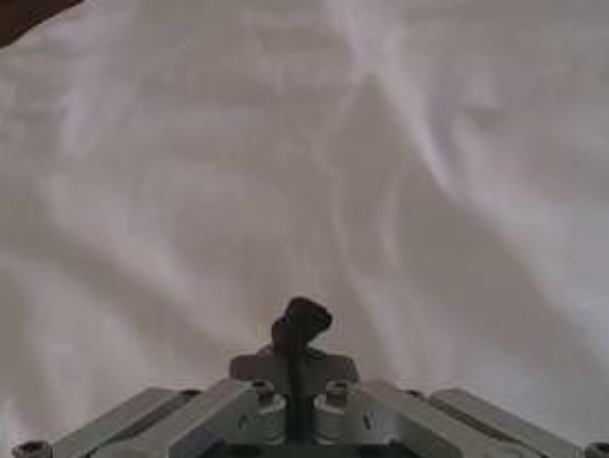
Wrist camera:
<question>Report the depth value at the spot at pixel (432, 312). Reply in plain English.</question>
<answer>Looks like 392 millimeters.</answer>
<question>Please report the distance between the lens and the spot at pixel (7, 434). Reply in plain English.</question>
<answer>Looks like 489 millimeters.</answer>
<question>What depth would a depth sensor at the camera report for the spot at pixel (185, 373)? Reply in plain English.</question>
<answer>Somewhere near 441 millimeters.</answer>
